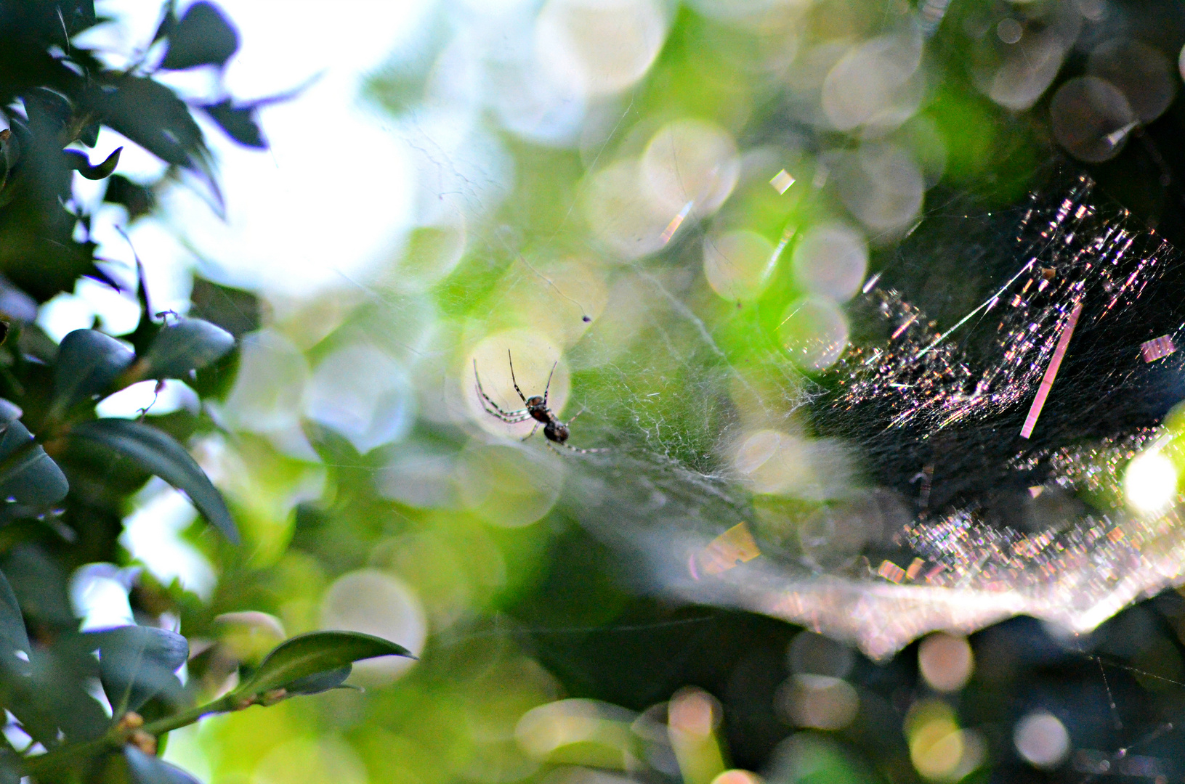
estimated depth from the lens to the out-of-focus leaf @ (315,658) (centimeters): 9.3
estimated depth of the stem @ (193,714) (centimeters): 9.3
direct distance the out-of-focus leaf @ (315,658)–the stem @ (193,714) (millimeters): 16
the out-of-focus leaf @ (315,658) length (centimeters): 2.0
